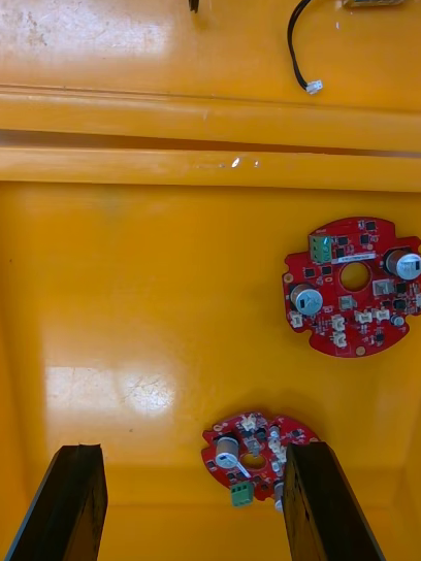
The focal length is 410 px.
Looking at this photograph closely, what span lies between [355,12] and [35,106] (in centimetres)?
17.1

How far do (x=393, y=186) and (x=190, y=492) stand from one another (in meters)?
0.28

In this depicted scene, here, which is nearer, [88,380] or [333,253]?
[333,253]

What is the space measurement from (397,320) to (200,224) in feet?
0.46

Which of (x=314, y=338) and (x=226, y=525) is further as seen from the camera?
(x=226, y=525)

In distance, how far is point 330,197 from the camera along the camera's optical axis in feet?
0.80

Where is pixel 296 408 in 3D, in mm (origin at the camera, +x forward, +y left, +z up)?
(302, -63, -94)

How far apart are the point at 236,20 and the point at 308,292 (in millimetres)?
154

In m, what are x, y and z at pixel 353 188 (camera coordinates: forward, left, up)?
(0.180, -0.063, 0.041)

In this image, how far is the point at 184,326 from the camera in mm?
273

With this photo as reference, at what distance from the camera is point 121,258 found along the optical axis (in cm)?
25.4

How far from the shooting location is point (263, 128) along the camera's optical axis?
169 millimetres

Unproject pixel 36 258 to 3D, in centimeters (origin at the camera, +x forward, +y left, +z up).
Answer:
(25.2, 11.0, 1.4)

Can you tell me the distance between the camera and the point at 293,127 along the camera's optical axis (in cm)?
16.9

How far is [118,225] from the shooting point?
0.806ft

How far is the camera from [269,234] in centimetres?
25.1

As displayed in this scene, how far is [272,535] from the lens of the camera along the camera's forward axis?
32.2 centimetres

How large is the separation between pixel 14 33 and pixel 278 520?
15.05 inches

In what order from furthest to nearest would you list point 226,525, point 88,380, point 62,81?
point 226,525
point 88,380
point 62,81

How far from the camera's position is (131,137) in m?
0.17

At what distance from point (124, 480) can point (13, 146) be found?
265 mm

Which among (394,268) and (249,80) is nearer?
(249,80)

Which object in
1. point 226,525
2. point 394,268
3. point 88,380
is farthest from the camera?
point 226,525
